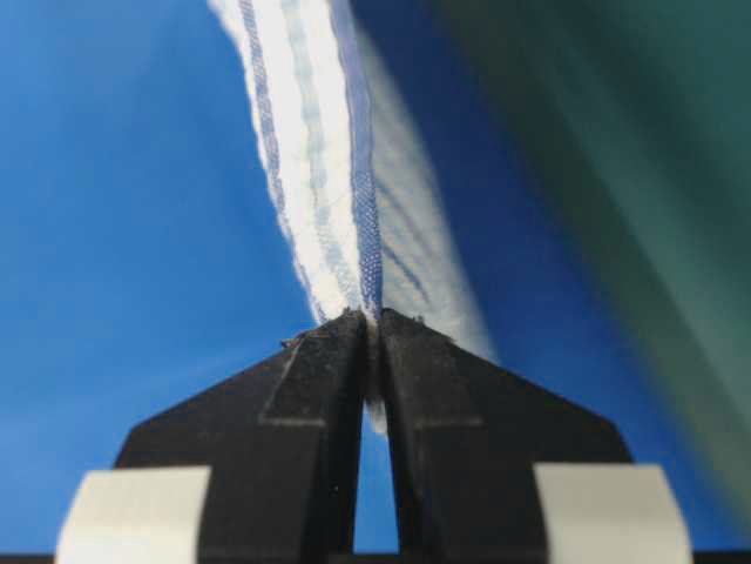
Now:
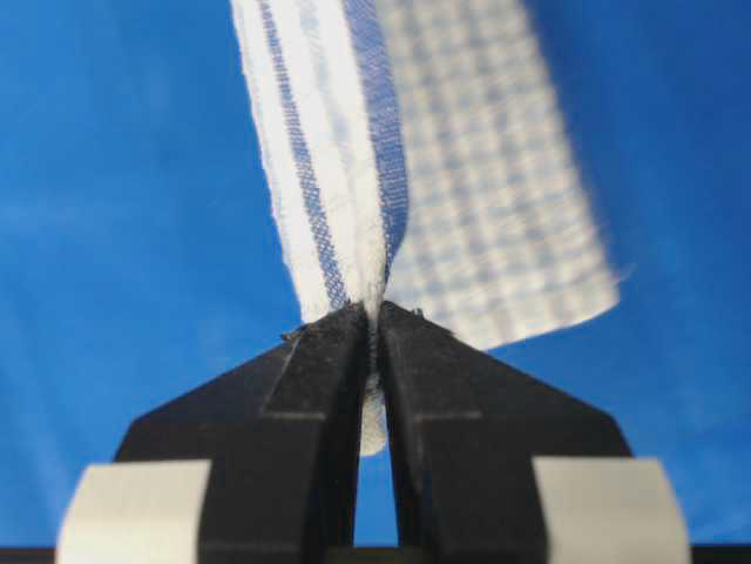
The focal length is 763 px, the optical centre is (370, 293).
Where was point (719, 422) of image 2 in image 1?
out of view
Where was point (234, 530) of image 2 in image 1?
on the gripper
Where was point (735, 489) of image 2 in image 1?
out of view
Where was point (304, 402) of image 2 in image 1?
on the gripper
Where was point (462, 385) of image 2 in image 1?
on the gripper
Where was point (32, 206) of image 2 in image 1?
out of view
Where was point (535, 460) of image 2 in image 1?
on the gripper
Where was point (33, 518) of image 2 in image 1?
out of view
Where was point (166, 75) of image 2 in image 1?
out of view
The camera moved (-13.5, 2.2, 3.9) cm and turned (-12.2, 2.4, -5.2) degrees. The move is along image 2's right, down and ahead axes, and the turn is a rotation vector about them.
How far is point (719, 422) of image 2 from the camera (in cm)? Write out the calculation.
In image 1: out of view, so can't triangulate
Depth ≈ 35.7 cm
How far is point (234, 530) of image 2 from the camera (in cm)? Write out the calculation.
In image 1: it moves with the camera, so can't triangulate
Depth ≈ 7.8 cm
